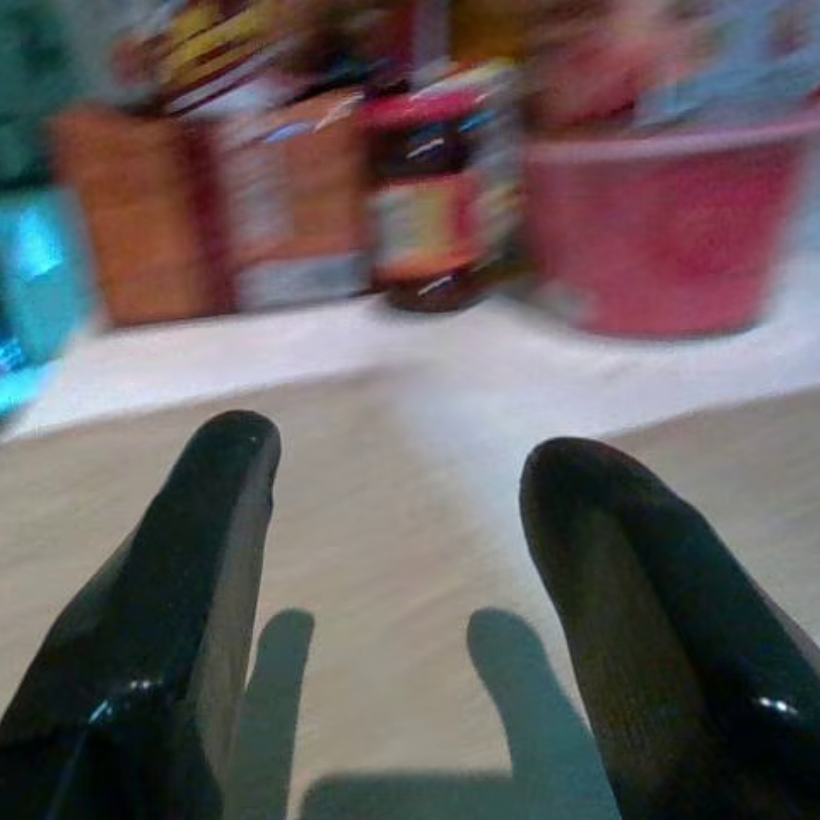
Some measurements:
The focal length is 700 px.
The span of the jar at (422,197) from edge to edge is 0.054 meters.
Straight-line distance, the red tub at (653,231) to the jar at (422,197): 0.115 meters.
The longest visible dimension of the jar at (422,197) is 0.107 meters.
